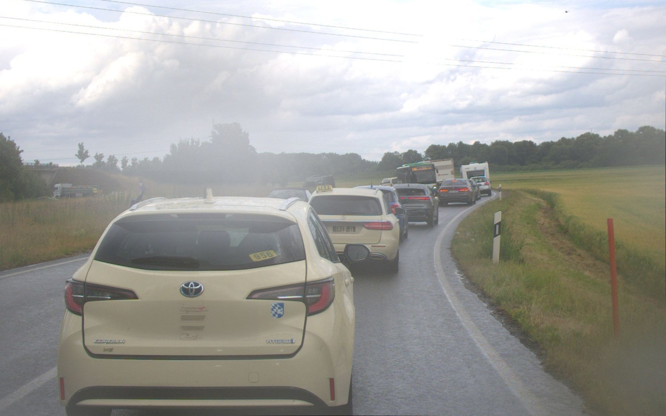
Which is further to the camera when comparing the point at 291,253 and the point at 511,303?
the point at 511,303

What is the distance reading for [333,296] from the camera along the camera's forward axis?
6.62m

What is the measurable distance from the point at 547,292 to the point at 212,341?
954 cm

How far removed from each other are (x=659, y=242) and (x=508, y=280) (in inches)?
646

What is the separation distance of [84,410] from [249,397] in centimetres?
97

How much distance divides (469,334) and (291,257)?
626cm

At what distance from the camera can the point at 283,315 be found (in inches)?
249

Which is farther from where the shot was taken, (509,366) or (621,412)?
(509,366)

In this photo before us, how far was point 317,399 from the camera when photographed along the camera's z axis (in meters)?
6.35

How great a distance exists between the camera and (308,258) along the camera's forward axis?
657cm

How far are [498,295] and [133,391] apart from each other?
10523mm

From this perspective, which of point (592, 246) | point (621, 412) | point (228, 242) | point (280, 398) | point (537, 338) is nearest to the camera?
point (280, 398)

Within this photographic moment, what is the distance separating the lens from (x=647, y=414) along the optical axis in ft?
24.4

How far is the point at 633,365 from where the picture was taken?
9.18 meters

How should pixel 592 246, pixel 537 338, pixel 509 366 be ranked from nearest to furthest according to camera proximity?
pixel 509 366 → pixel 537 338 → pixel 592 246

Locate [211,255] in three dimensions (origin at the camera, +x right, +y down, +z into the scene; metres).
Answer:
(-0.70, 0.30, 7.01)

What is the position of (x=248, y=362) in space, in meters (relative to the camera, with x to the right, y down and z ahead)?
(-0.43, 0.83, 6.29)

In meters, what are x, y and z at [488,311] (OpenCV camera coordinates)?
(1.94, 1.31, 14.61)

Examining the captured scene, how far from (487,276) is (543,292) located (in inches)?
140

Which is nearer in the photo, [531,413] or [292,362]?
[292,362]

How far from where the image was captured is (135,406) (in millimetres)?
6512

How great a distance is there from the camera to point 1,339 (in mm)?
12095

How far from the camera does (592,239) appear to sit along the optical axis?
40160 millimetres
